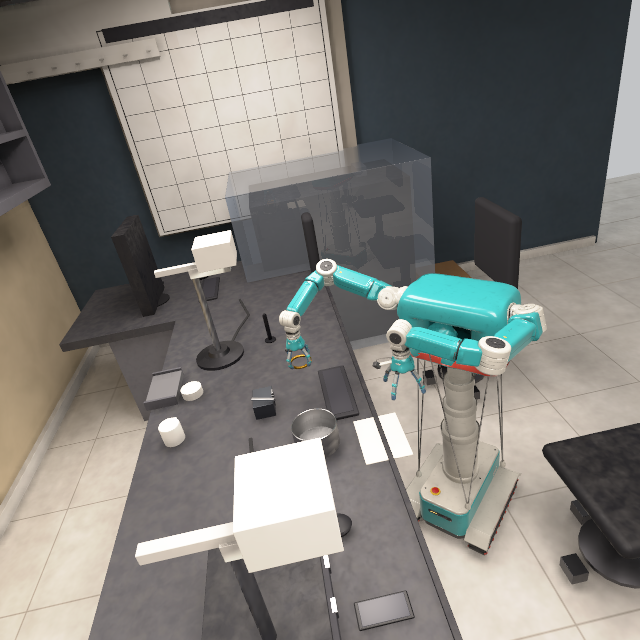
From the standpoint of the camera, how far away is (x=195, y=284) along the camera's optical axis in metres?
2.29

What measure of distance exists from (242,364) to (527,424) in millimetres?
1723

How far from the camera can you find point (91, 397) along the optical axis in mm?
3746

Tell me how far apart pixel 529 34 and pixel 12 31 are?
3810 mm

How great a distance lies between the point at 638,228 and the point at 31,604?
5883mm

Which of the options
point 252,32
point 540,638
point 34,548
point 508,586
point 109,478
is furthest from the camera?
point 252,32

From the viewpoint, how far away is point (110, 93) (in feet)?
11.28

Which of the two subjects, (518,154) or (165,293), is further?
(518,154)

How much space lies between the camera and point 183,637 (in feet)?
4.23

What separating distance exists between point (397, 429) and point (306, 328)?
0.97 meters

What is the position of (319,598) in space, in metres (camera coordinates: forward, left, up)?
(1.184, 0.001, -0.710)

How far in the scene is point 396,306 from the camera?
1.92m

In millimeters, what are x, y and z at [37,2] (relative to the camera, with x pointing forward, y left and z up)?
(3074, 1870, 2102)

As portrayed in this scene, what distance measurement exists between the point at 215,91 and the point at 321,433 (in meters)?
2.79

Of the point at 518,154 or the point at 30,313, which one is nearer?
the point at 30,313

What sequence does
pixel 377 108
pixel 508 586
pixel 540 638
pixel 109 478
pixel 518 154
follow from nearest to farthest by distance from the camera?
pixel 540 638 → pixel 508 586 → pixel 109 478 → pixel 377 108 → pixel 518 154

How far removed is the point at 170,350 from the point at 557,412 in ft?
7.66

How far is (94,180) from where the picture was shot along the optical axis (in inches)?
148.81

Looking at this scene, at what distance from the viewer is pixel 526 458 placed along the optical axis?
2558mm

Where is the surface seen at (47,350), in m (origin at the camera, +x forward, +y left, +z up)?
(3.608, 2.117, -0.237)

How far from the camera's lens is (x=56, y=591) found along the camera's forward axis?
91.05 inches

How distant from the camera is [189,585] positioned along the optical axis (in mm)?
1419
